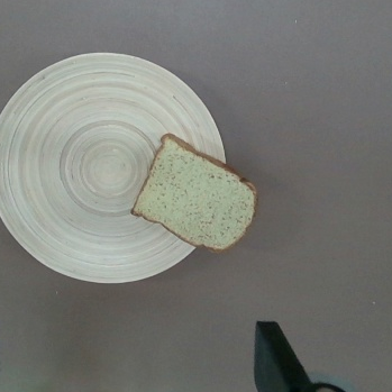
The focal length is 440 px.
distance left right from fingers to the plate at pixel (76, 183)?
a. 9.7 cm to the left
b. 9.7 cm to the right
a.
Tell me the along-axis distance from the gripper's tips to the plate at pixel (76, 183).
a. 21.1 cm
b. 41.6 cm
b.
